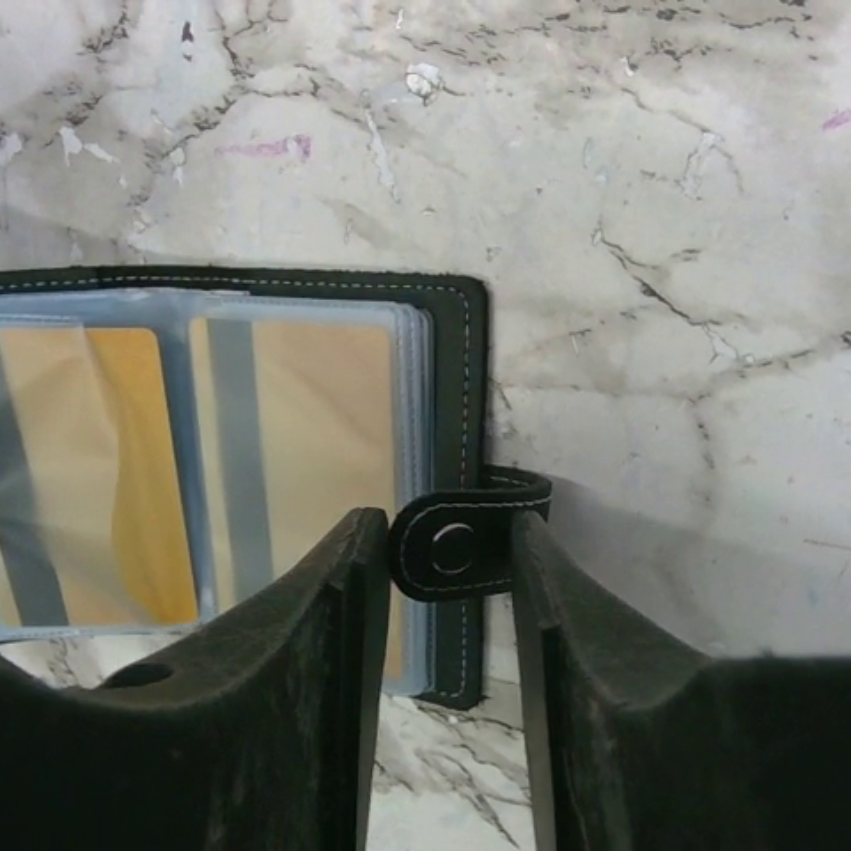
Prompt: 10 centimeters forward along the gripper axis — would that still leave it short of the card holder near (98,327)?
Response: no

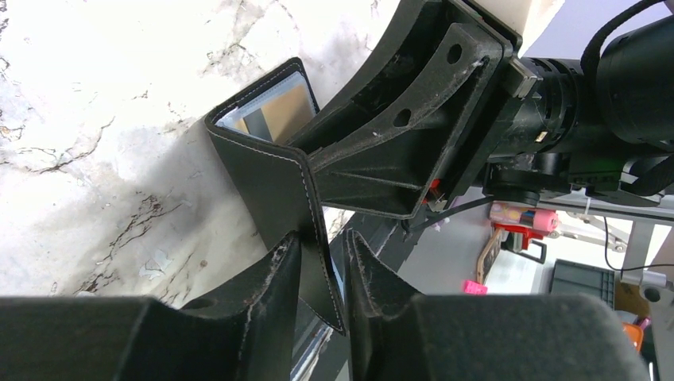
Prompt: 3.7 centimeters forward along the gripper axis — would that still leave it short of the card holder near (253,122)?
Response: yes

